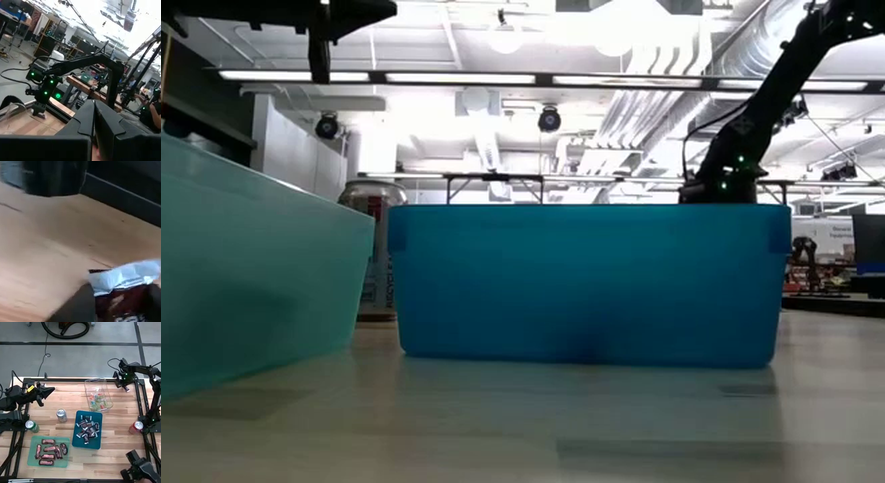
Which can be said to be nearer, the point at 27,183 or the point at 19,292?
the point at 27,183

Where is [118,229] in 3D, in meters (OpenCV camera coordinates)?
(0.012, -0.004, 0.075)

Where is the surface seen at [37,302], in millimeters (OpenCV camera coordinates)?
(-16, 23, 87)

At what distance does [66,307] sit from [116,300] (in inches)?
0.75

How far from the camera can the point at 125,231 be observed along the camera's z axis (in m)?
0.075

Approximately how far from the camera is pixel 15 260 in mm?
82

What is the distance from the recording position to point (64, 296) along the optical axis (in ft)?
0.281

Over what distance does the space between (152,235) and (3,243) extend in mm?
49

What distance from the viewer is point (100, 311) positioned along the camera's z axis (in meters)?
0.087

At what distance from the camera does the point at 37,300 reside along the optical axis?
0.285ft

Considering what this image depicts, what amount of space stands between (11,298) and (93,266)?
0.033 meters

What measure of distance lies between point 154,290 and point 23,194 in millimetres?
58

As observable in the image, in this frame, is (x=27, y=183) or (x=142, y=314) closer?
(x=27, y=183)

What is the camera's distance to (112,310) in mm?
86

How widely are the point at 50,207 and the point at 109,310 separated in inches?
1.69

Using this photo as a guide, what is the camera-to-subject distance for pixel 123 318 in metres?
0.087

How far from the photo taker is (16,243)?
8.0cm

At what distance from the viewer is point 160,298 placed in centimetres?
8.3

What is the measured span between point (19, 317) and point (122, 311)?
39 millimetres

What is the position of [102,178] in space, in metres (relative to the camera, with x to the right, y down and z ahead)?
(0.006, -0.018, 0.067)
